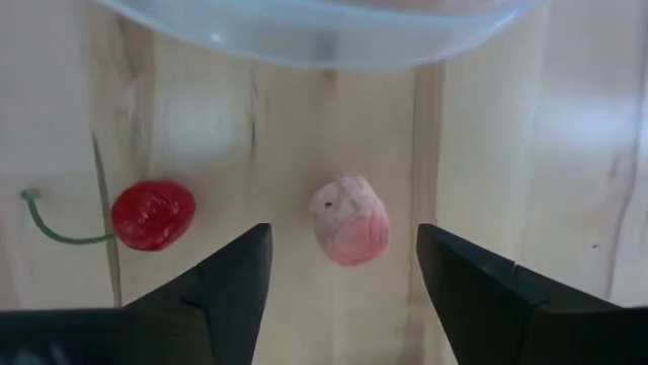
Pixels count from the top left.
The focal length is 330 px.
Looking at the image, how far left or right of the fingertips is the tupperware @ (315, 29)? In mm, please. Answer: 13 mm to the left.
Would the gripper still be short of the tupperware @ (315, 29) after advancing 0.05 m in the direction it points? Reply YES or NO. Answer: NO.
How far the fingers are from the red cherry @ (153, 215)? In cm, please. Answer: 6.6 cm.
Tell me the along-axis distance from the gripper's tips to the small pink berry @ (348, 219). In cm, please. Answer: 0.5 cm.
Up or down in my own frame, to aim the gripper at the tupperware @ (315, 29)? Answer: Up.
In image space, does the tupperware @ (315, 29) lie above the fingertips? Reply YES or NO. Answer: YES.
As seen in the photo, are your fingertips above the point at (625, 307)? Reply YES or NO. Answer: YES.
